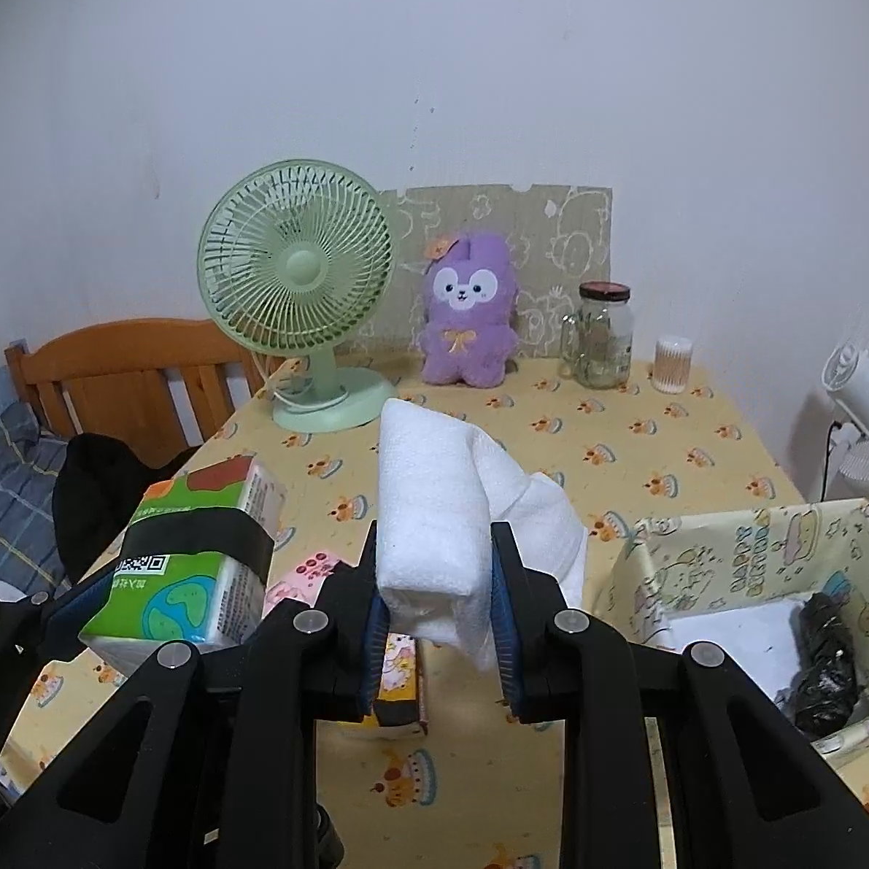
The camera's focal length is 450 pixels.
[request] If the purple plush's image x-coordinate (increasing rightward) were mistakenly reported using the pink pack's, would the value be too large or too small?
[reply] too small
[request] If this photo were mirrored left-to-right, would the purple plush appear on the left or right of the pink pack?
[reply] left
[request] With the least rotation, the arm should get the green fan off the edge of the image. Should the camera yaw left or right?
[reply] right
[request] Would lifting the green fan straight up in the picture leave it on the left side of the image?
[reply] yes
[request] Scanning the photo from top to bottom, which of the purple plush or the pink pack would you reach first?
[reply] the purple plush
